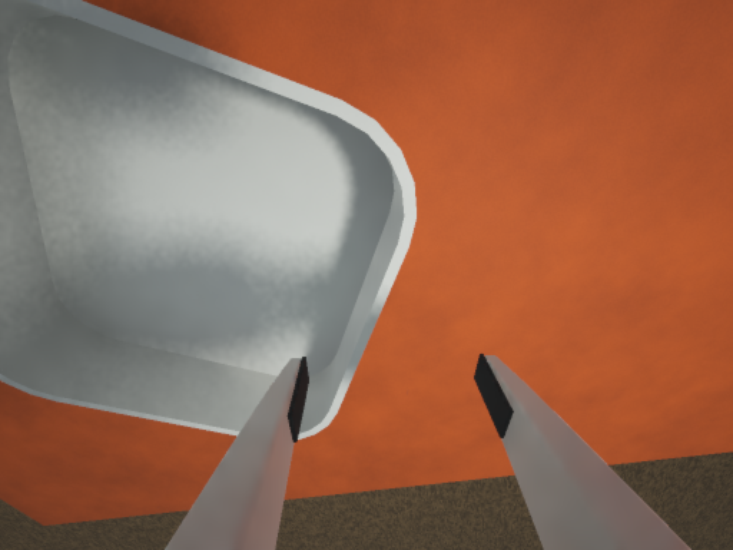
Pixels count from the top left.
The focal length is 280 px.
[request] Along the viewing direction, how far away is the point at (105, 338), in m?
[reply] 0.181
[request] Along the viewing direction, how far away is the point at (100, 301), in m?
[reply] 0.170
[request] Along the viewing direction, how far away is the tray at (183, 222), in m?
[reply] 0.147
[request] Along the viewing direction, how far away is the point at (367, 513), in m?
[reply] 1.766
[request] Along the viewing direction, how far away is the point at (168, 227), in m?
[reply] 0.148
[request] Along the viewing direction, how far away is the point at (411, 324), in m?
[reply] 0.182
